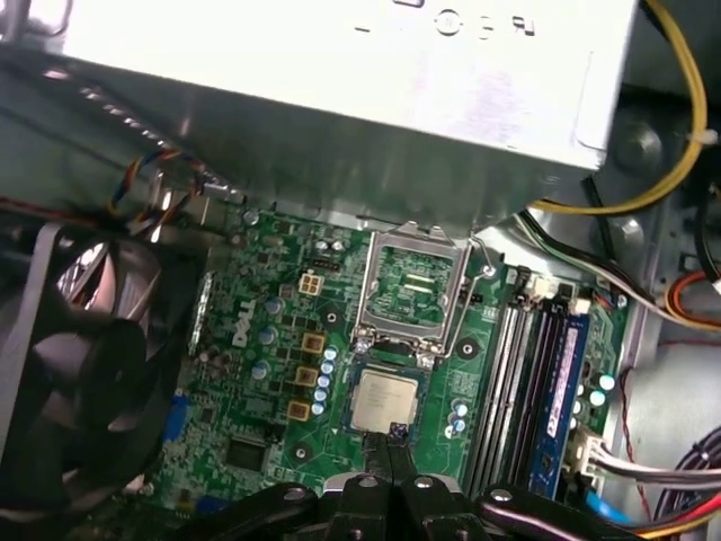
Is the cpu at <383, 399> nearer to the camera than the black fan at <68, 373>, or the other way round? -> black fan
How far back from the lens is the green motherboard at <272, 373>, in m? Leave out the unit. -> 0.245
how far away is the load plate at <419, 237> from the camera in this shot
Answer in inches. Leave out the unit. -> 8.6
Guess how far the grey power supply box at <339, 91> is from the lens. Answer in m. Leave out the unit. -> 0.104
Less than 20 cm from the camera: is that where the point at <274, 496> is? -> yes
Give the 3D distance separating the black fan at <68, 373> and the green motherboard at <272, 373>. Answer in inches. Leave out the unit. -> 4.8
